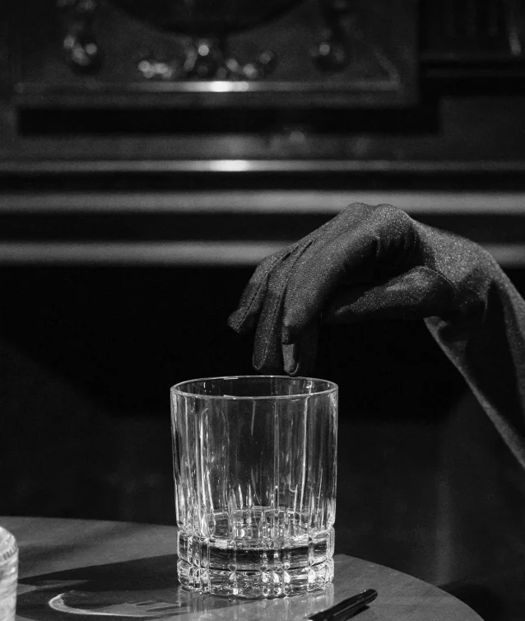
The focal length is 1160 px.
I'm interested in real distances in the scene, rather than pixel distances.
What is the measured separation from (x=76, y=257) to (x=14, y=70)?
0.33m

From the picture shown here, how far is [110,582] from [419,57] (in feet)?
4.43

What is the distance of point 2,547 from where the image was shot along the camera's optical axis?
57cm

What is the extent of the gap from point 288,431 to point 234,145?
1308mm

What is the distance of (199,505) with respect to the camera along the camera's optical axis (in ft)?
2.22

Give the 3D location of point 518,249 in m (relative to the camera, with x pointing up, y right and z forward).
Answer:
(0.10, 0.43, 1.96)

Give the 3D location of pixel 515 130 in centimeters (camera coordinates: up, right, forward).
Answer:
(30, 42, 192)

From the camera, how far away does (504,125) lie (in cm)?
192

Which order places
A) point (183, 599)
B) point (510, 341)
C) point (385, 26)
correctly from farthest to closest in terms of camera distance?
point (385, 26) → point (510, 341) → point (183, 599)

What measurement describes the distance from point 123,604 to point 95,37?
141cm

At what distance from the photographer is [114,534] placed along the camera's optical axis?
834 millimetres

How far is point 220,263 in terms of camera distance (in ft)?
6.54

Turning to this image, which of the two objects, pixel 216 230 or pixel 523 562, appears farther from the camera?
pixel 216 230

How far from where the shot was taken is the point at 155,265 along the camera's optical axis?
6.61ft

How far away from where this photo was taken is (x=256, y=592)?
665 mm

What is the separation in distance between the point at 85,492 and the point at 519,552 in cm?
80

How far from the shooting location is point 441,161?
74.9 inches

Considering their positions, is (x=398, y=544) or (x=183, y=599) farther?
(x=398, y=544)

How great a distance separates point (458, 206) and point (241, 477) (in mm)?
1311

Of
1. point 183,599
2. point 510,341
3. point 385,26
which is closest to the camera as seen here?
point 183,599

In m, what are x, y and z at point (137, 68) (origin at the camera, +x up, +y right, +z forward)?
(0.39, -0.20, 1.91)

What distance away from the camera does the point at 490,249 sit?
6.46 ft

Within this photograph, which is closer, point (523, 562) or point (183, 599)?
point (183, 599)
